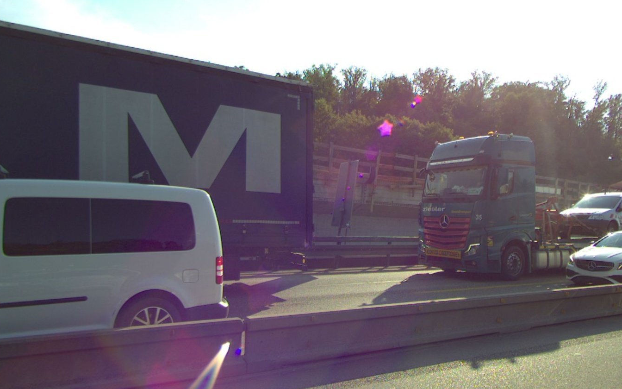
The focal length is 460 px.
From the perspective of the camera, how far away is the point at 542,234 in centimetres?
1293

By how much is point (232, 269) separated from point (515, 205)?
9.37 metres

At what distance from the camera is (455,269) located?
13206 millimetres

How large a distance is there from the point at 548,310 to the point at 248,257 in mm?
4648

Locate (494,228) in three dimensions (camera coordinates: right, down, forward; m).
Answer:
(4.78, 0.84, 11.67)

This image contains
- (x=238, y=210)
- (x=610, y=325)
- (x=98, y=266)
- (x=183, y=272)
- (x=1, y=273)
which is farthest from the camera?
(x=610, y=325)

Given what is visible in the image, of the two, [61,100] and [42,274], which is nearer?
[42,274]

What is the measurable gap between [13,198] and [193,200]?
167 centimetres

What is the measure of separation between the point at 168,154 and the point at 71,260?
3.61 meters

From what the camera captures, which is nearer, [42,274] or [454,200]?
[42,274]

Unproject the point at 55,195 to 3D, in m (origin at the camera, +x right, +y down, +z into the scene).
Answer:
(-2.47, 0.01, 4.48)

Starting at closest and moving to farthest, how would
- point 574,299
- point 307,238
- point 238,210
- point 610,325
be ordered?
point 238,210 → point 610,325 → point 574,299 → point 307,238

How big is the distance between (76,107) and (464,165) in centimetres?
913

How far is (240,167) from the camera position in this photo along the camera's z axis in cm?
843

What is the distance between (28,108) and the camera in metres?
6.86

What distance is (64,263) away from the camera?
437 cm

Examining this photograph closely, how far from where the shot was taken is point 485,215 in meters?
11.6

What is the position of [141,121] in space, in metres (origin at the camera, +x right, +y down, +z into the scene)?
(-2.78, -1.14, 7.63)

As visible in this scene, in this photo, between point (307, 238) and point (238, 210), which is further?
point (307, 238)

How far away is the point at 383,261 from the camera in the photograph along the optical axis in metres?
15.0

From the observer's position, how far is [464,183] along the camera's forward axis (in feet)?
44.9

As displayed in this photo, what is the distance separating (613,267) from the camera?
10.4 m

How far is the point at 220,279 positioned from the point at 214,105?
4000 millimetres
